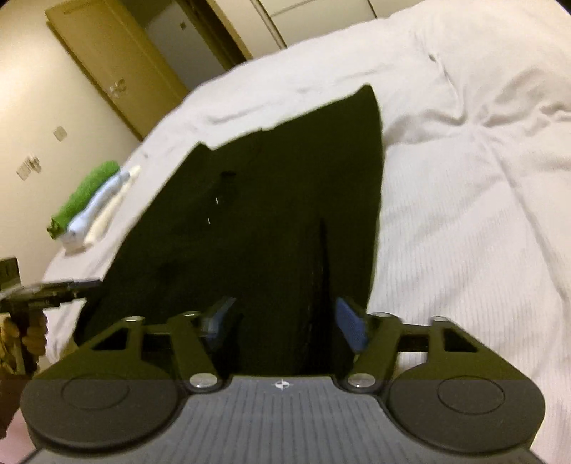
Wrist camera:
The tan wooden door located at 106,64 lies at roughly 1.258 metres from the camera.
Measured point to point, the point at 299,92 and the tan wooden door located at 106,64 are 1.855 metres apart.
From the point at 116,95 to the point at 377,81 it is 1.869 metres.
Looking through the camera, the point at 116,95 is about 1.368 metres away.
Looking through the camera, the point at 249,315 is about 0.203 metres away.
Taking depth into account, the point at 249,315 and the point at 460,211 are 0.192 metres apart.
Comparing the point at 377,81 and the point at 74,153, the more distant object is the point at 74,153.
